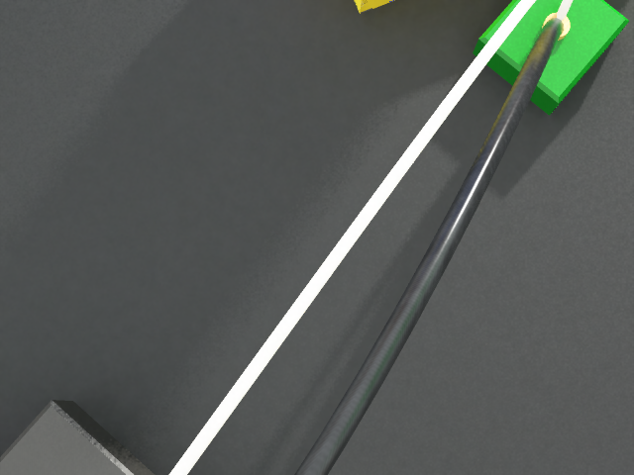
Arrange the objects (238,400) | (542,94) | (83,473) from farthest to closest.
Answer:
(542,94), (83,473), (238,400)

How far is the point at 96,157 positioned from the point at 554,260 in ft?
0.786

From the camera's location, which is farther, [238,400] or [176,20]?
[176,20]

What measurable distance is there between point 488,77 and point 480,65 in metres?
0.154

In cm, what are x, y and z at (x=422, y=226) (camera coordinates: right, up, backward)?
(5.4, 0.6, -53.8)

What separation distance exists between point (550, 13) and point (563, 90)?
40 mm

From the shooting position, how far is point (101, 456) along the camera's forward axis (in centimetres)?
47.3

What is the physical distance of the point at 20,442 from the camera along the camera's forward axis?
474mm

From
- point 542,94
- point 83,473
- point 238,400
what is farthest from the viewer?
point 542,94

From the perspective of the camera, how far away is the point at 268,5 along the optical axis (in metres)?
0.558

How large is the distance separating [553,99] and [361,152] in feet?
0.327

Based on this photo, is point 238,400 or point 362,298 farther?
point 362,298

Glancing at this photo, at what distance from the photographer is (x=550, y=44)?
0.470 metres

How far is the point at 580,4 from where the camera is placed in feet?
1.740

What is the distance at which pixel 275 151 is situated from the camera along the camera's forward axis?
21.44 inches

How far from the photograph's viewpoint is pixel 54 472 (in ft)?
1.549

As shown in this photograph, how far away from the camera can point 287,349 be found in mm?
528

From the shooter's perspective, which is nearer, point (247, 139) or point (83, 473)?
point (83, 473)

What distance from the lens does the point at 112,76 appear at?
551 millimetres

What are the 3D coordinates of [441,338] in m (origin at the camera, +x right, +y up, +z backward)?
(0.062, -0.051, -0.528)

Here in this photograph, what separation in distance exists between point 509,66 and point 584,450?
0.194 m

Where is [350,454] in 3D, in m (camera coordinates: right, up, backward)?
(0.016, -0.107, -0.519)

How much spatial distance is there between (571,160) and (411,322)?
0.223m
